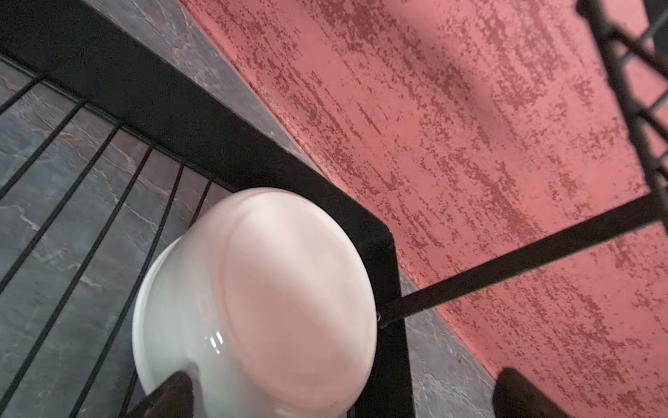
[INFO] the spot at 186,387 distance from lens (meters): 0.096
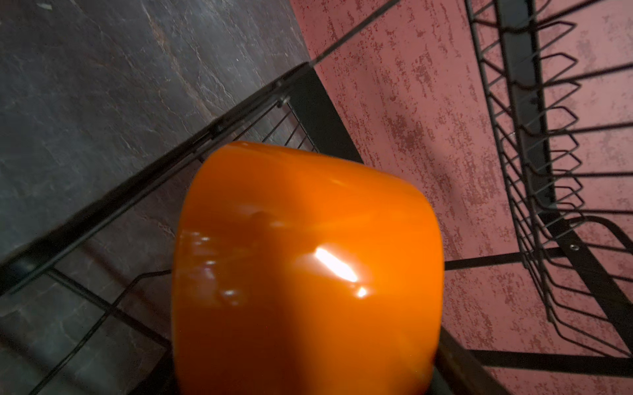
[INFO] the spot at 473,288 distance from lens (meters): 0.421
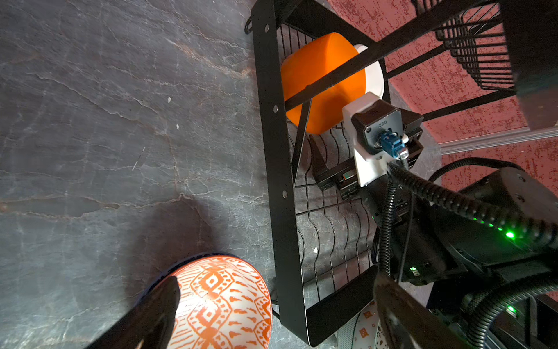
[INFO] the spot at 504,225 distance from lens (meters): 0.108
